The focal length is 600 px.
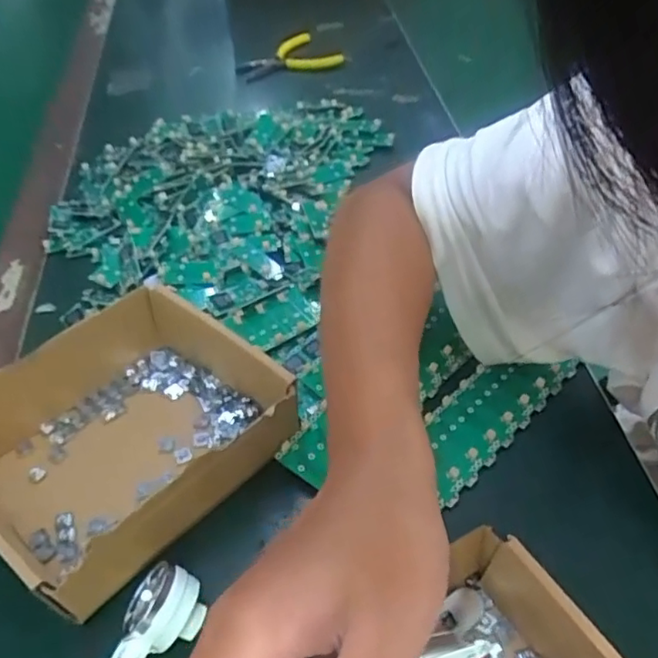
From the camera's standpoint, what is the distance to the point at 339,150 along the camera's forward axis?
0.613 metres

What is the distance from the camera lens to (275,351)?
423 millimetres

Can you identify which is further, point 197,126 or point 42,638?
point 197,126

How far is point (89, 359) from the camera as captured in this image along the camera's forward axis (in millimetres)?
401

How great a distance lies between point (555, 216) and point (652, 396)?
0.367 ft

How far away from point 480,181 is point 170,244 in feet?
0.919

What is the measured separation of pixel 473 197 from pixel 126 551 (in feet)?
0.826

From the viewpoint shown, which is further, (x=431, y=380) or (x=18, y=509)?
(x=431, y=380)

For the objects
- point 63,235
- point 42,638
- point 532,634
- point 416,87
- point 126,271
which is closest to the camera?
point 532,634

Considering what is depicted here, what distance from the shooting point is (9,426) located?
0.373m

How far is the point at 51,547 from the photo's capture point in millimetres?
328

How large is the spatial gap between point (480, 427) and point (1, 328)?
36.0 cm

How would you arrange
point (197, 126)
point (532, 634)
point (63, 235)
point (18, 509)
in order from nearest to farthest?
point (532, 634) < point (18, 509) < point (63, 235) < point (197, 126)

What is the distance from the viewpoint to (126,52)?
0.784 m

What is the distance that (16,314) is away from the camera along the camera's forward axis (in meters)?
0.468

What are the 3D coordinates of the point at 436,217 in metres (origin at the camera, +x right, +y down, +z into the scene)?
(0.060, -0.061, 0.338)

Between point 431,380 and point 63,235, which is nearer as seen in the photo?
point 431,380

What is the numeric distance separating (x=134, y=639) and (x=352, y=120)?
539mm

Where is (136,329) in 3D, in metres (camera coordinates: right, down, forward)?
(-0.131, 0.001, 0.417)

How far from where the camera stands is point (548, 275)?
32.2 cm

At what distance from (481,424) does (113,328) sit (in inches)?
9.82

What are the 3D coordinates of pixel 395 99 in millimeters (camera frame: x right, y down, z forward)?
(74, -251, 688)

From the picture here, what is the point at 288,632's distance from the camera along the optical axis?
0.161 m
